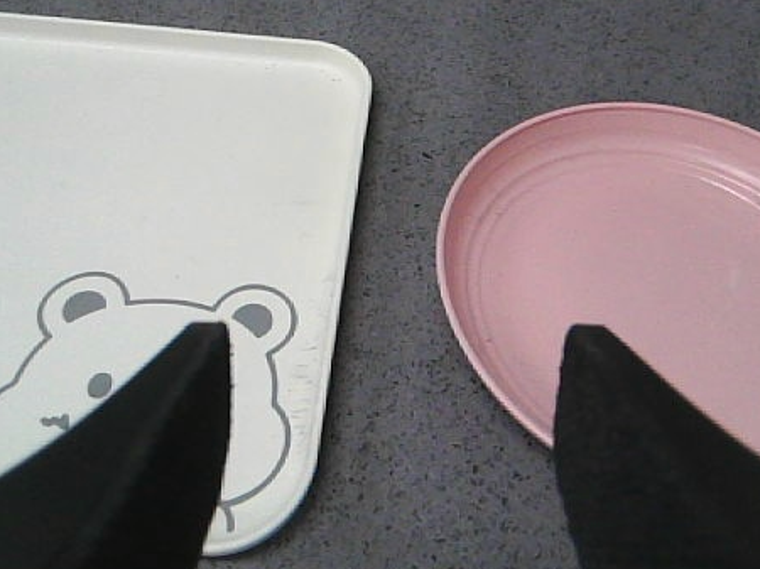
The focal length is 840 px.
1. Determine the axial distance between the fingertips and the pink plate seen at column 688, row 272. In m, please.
0.226m
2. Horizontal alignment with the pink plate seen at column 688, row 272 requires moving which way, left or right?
right
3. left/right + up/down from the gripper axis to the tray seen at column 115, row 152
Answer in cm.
left: 13.3cm / down: 6.3cm
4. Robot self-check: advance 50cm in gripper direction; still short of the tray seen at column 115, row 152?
no
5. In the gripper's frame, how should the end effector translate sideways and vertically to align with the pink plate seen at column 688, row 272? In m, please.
right: 0.129m / down: 0.100m
